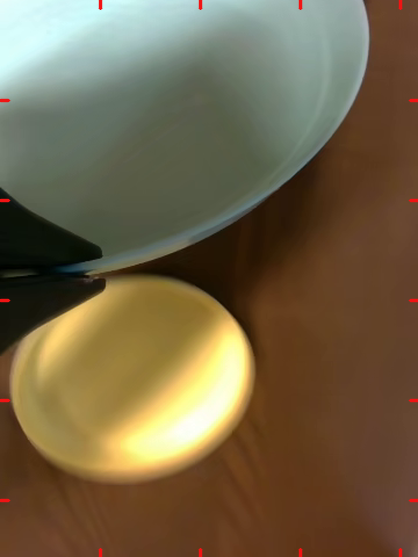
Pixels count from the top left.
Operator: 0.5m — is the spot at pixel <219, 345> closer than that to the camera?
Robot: yes
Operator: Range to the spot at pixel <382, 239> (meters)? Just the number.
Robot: 0.350
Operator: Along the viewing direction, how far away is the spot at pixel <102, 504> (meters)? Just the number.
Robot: 0.361
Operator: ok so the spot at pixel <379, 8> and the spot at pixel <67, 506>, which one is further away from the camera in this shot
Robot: spot at pixel <67, 506>
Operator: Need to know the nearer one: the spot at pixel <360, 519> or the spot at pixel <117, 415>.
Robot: spot at pixel <117, 415>
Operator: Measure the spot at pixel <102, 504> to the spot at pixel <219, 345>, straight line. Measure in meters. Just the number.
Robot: 0.193
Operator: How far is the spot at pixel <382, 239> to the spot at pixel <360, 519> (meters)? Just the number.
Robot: 0.370
